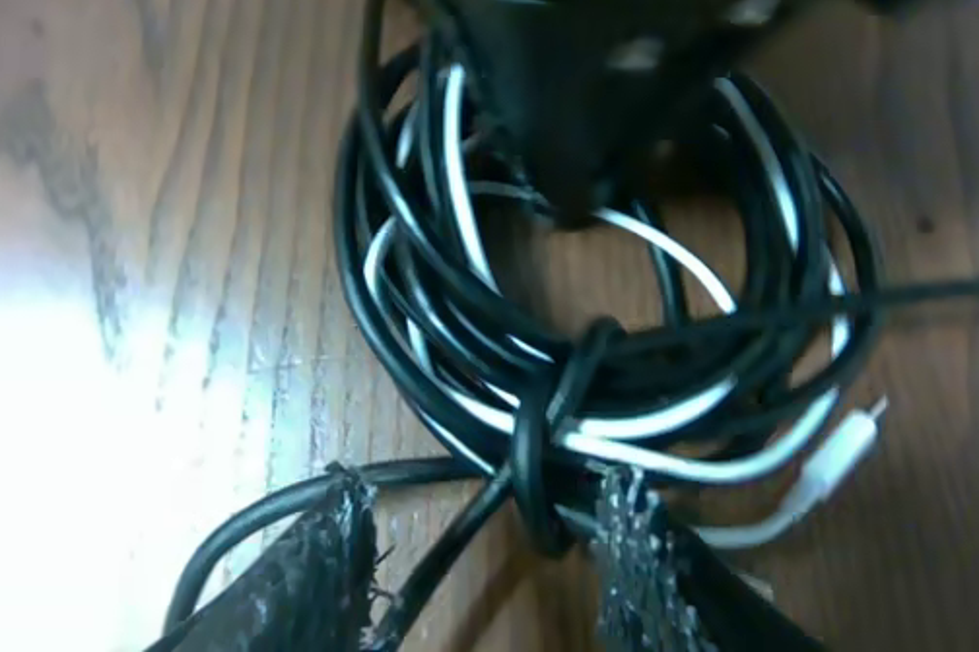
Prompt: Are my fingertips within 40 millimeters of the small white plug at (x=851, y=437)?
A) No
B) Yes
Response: A

